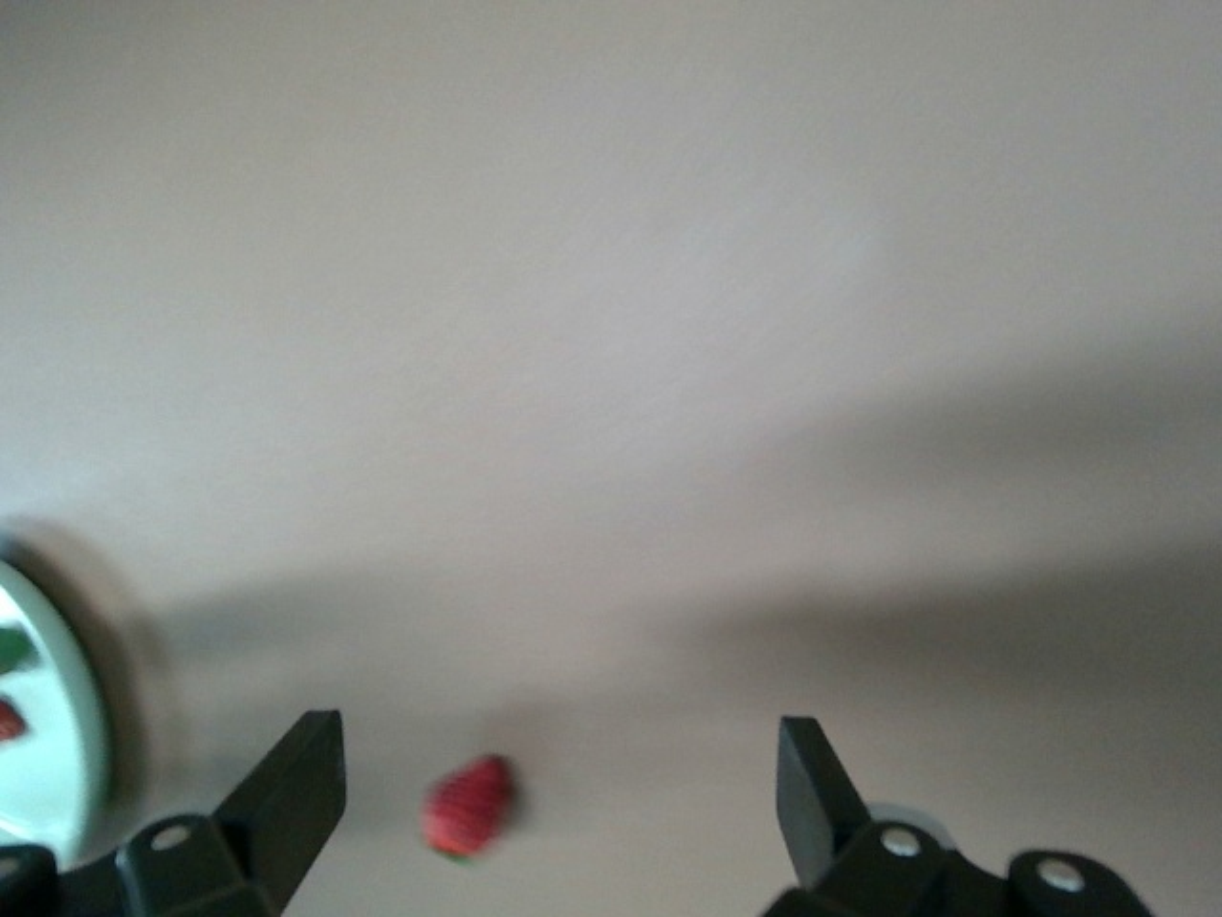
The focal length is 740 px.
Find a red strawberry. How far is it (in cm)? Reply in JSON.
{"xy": [468, 803], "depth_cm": 27.7}
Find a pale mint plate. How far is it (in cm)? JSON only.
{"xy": [52, 768], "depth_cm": 37.4}
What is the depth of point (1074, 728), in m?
0.224
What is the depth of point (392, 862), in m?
0.328
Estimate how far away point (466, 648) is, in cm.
29.5
